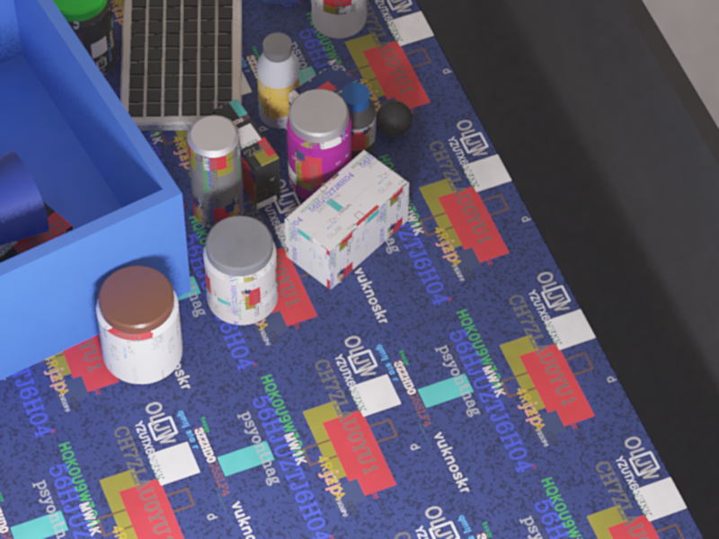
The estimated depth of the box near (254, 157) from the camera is 2.8 m.
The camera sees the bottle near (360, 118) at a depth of 2.8 m.
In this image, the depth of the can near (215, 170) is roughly 2.8 m.
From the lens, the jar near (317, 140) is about 2.8 m away.
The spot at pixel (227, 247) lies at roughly 2.7 m from the camera.
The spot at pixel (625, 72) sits 2.8 m from the camera.
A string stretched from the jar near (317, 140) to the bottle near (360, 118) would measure 0.1 m.
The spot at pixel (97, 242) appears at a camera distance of 2.6 m.
